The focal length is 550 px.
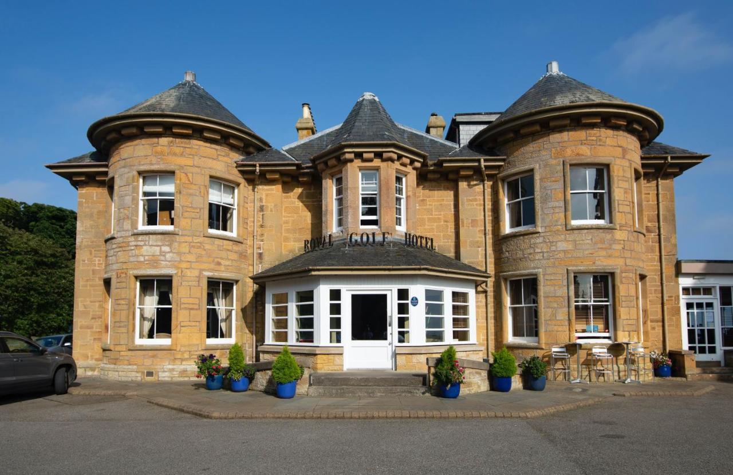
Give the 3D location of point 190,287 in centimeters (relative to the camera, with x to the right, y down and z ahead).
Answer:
(-514, 146, 1609)

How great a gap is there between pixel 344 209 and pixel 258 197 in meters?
3.17

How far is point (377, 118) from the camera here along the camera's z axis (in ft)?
59.2

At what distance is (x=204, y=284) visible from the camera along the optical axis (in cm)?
1633

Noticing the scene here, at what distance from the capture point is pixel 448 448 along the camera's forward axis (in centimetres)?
795

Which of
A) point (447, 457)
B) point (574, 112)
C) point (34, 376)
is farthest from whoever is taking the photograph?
point (574, 112)

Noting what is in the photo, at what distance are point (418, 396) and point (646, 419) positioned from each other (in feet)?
15.2

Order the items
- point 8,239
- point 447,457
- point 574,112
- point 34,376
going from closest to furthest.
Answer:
point 447,457 → point 34,376 → point 574,112 → point 8,239

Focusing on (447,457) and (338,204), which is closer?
(447,457)

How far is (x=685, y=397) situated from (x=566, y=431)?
225 inches

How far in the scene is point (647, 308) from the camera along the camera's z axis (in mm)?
16766

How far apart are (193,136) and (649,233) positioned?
14.7 meters

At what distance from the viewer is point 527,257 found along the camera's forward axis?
16.3 meters

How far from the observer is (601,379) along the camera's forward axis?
1499 cm

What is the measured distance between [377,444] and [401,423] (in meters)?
1.80

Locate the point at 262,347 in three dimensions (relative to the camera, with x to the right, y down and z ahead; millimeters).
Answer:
(-3023, 3198, 15992)

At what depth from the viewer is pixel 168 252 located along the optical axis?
1609 centimetres

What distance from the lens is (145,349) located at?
51.4 ft

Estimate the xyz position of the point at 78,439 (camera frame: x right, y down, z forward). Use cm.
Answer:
(-458, 321, 874)

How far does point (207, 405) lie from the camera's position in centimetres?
1151

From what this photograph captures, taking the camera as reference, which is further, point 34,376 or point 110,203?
point 110,203

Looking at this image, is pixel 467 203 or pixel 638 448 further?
pixel 467 203

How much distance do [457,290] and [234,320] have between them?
6968 mm
